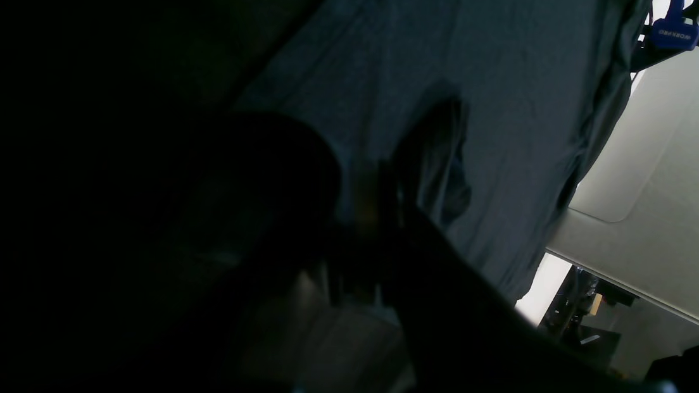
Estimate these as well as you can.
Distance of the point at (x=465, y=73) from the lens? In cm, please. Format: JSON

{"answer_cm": 21.4}

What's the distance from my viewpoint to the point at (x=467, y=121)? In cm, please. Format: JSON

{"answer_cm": 23.4}

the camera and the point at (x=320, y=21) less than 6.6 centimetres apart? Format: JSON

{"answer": false}

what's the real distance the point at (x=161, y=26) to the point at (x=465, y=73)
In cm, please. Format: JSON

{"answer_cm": 17.3}

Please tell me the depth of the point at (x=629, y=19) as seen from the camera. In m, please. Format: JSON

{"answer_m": 0.419}

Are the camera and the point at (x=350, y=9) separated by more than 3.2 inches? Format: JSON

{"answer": true}

